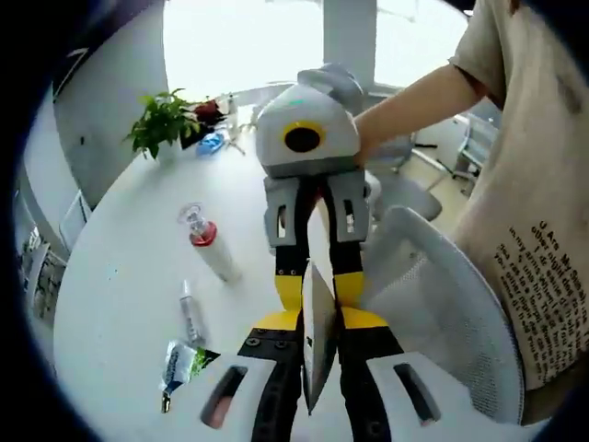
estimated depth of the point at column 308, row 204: 178 millimetres
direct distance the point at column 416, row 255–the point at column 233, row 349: 305 millimetres
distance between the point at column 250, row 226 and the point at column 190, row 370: 324 millimetres
